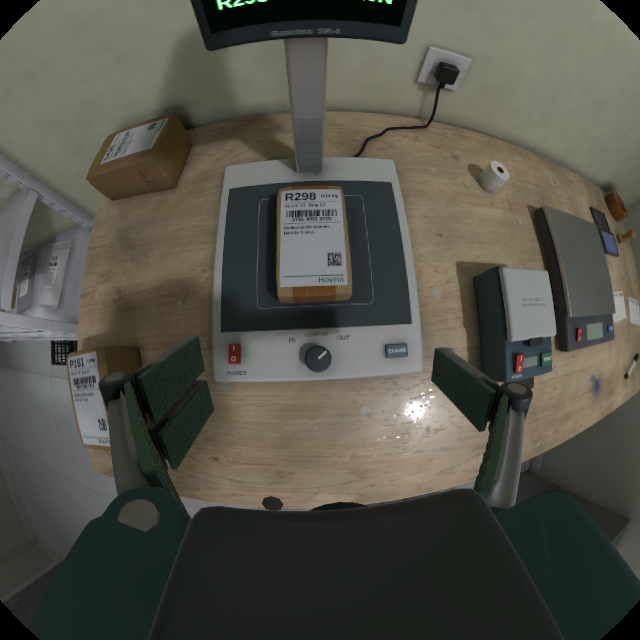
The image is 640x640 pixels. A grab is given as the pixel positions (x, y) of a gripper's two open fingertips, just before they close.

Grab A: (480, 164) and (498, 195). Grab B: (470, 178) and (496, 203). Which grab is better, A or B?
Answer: A

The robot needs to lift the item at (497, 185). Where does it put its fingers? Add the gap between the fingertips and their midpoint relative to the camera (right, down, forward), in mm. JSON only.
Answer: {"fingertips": [[479, 166], [503, 191]], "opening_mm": 65, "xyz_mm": [323, -266, 355]}

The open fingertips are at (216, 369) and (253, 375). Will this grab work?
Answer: No

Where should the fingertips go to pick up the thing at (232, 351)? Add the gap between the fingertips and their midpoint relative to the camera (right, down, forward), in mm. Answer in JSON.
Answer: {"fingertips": [[221, 353], [250, 353]], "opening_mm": 39, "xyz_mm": [-107, 43, 312]}

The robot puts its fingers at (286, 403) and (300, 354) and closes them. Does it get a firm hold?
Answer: No

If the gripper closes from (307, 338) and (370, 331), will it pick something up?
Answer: No

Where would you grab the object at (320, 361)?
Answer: [[297, 362], [339, 355]]

